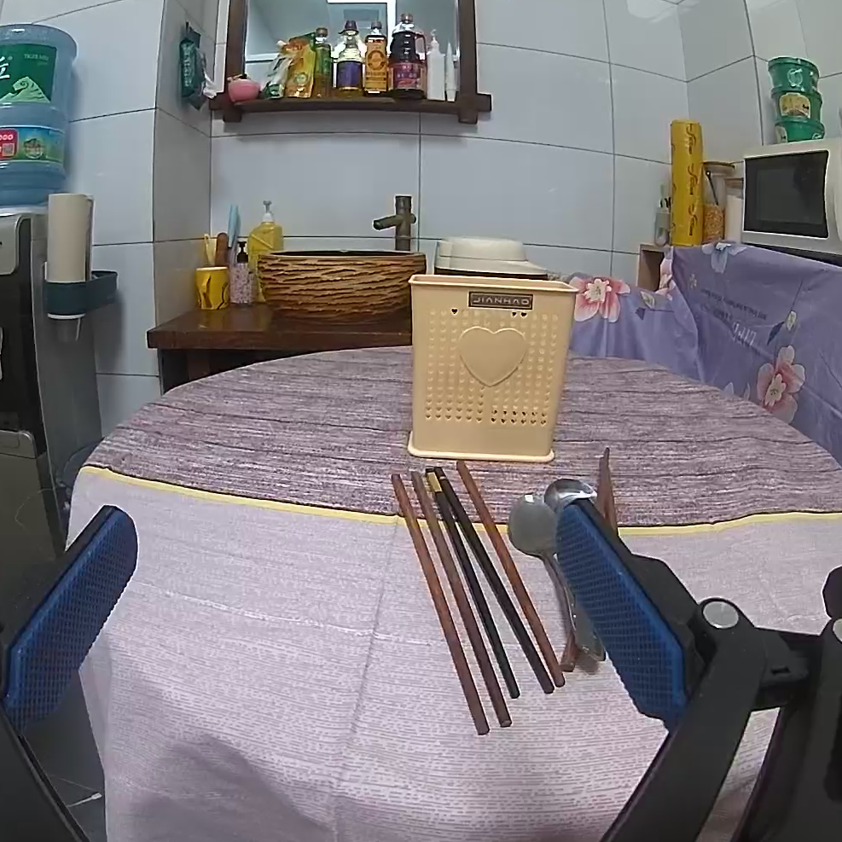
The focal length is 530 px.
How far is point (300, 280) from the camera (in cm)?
105.2
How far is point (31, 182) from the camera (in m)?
0.875
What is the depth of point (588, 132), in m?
1.329
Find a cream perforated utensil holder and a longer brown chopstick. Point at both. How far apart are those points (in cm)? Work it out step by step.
Cream perforated utensil holder: at (489, 340), depth: about 42.0 cm
Longer brown chopstick: at (422, 494), depth: about 38.3 cm
Offset in the image plane: about 13.1 cm
Depth offset = 42.0 - 38.3 = 3.7 cm
Straight-line distance = sqrt(offset in the image plane^2 + depth offset^2) = sqrt(13.1^2 + 3.7^2) = 13.6 cm
